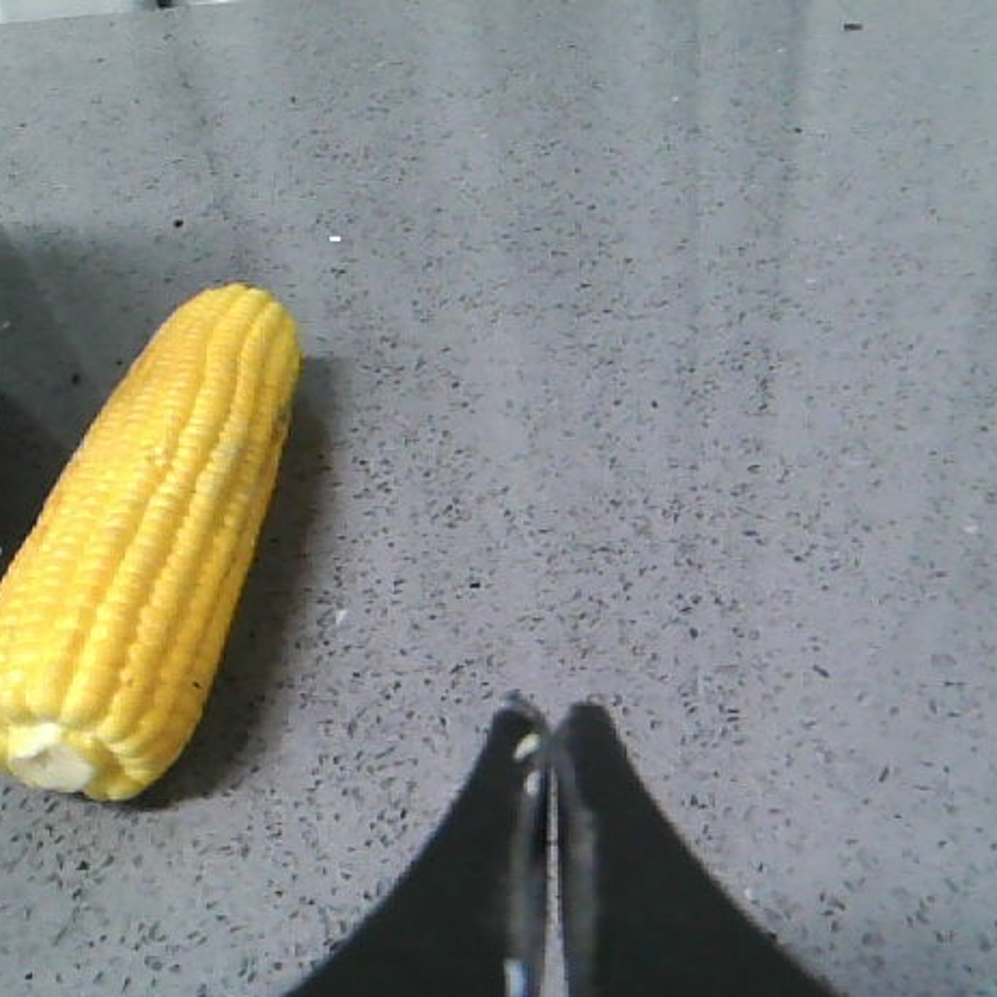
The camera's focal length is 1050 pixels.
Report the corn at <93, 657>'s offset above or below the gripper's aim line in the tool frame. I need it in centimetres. 3.6cm down
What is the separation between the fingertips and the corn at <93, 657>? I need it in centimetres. About 13.6cm
